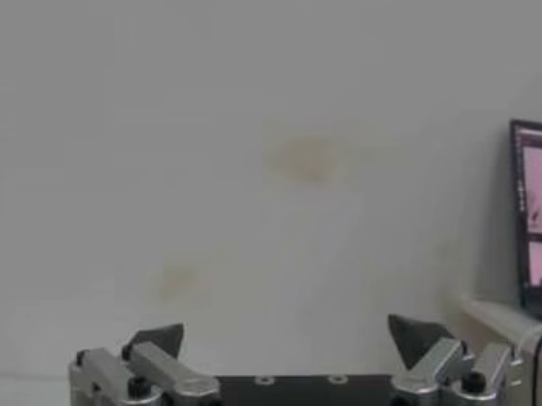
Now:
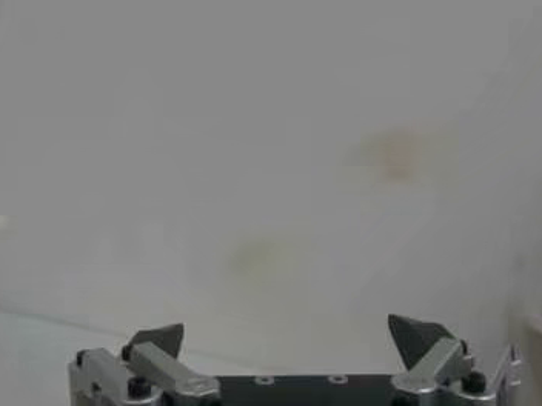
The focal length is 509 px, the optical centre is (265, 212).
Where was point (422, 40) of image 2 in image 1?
[315, 44]
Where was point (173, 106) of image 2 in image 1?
[74, 143]
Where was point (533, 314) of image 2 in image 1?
[462, 297]
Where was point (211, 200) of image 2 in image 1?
[127, 231]
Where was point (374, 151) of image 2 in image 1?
[283, 159]
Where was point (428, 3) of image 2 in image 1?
[315, 7]
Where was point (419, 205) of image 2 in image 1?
[336, 206]
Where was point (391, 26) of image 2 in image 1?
[282, 34]
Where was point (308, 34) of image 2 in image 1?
[200, 53]
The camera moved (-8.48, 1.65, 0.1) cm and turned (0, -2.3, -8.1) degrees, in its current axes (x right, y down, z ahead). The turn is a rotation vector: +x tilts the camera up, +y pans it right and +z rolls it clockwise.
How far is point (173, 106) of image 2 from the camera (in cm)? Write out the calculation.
Match in image 1: (74, 143)
Lens distortion: small
With the camera's turn undone = (74, 143) rotated by (0, 2.3, 8.1) degrees = (108, 120)
Parallax in x = 108 - 173 = -65 px
Pixels from centre = 108 - 265 = -157 px
Depth = (focal length · move right - pixels from centre · move ahead) / parallax = (509 · (-8.48) - (-157) · 0.1) / (-65) = (-4316.32 - (-15.7)) / (-65) = -4300.62 / (-65) = 66.2 cm
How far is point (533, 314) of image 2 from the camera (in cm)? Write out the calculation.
Match in image 1: (462, 297)
Lens distortion: small
With the camera's turn undone = (462, 297) rotated by (0, 2.3, 8.1) degrees = (472, 327)
Parallax in x = 472 - 533 = -61 px
Pixels from centre = 472 - 265 = 207 px
Depth = (focal length · move right - pixels from centre · move ahead) / parallax = (509 · (-8.48) - 207 · 0.1) / (-61) = (-4316.32 - 20.7) / (-61) = -4337.02 / (-61) = 71.1 cm
